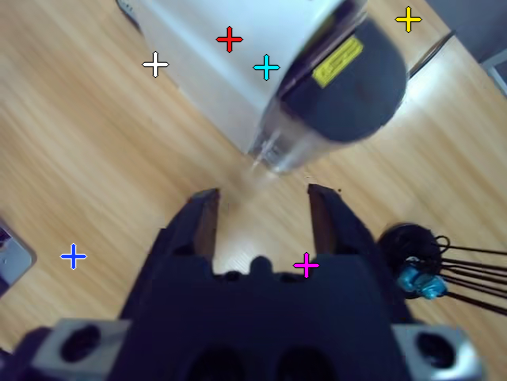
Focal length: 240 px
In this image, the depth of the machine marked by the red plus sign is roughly 15.1 centimetres.
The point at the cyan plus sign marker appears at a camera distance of 14.8 centimetres.
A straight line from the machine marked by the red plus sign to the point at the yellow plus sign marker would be 40.1 centimetres long.
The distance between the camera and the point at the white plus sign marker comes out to 31.2 centimetres.
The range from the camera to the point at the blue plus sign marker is 28.4 centimetres.
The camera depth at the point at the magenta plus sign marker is 33.3 centimetres.
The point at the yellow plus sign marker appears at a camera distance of 38.0 centimetres.
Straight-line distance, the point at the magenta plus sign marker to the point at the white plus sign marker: 34.1 centimetres.
